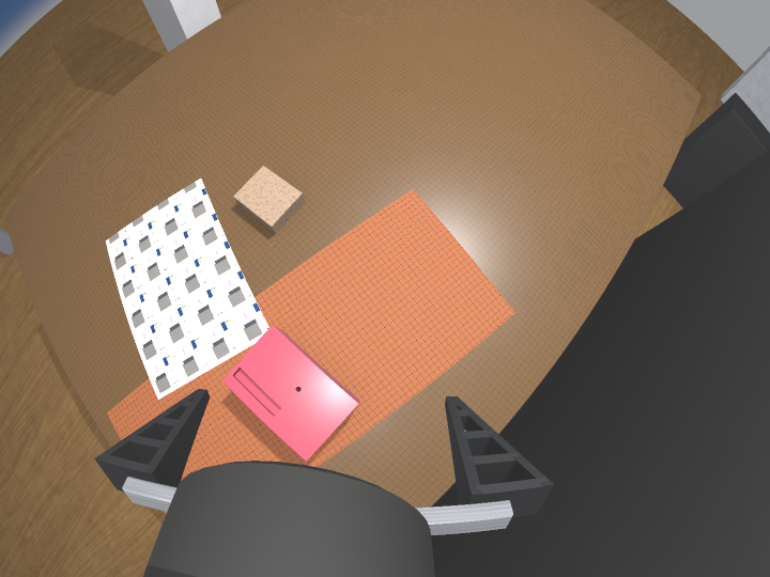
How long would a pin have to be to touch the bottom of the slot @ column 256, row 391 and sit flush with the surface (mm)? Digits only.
9

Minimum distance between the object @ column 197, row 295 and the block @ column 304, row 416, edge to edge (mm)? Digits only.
10

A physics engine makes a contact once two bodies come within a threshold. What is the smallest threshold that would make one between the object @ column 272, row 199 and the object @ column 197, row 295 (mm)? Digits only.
39

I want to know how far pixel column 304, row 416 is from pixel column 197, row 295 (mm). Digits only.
250

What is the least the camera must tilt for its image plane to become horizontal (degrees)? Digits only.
14

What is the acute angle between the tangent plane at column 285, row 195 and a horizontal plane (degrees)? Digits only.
0

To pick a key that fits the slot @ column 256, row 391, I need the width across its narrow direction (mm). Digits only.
15

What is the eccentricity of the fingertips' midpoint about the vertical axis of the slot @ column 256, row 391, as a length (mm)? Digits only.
117

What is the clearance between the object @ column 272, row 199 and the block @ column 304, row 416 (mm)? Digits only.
147

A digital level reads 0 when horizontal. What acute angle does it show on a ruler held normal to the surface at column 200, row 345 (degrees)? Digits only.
90

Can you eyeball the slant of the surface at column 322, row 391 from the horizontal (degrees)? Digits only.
0

